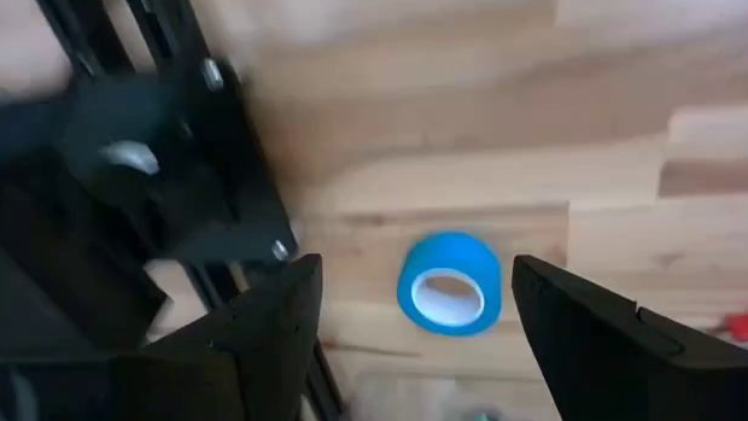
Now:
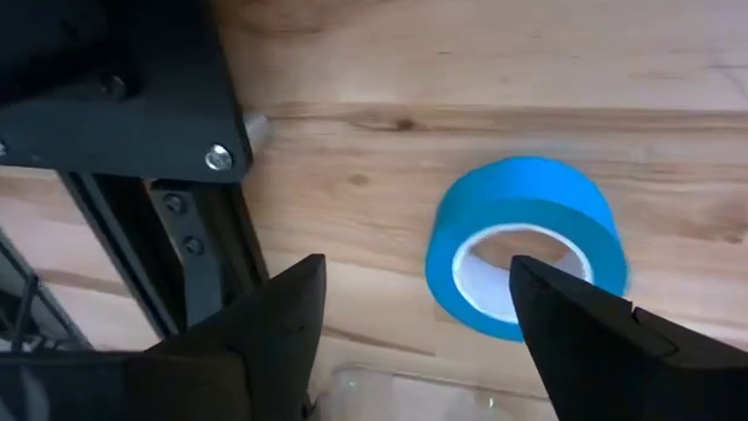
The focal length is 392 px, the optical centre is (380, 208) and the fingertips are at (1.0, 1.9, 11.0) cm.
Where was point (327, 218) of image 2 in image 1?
[339, 274]
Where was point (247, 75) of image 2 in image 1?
[290, 202]
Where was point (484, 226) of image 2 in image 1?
[428, 273]
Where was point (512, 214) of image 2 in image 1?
[439, 266]
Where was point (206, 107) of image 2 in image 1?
[270, 220]
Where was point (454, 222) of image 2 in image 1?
[412, 271]
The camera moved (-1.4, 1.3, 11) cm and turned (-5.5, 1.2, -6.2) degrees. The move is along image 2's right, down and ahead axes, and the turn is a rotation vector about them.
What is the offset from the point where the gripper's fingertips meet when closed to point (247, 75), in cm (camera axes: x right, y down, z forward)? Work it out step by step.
Match in image 1: (290, 202)
Lens distortion: small
Without the rotation = (290, 202) rotated by (5.5, -1.2, 6.2) degrees = (284, 154)
Parallax in y = 154 - 75 = 79 px
Pixels from centre = 154 - 208 = -54 px
Depth = (focal length * move down - pixels from centre * move ahead) / parallax = (392 * 1.3 - (-54) * 11) / 79 = (509.6 - (-594)) / 79 = 1103.6 / 79 = 14.0 cm
Right of the camera = (x - centre x) * depth / focal length = (247 - 380) * 14.0 / 392 = -4.8 cm
Down from the camera = (y - centre y) * depth / focal length = (75 - 208) * 14.0 / 392 = -4.8 cm
From the fingertips = (right, down, depth) - fingertips = (-4.8, -4.8, 14.0) - (1.0, 1.9, 11.0) = (-5.8, -6.7, 3.0) cm
Is that point where the fingertips would close? no
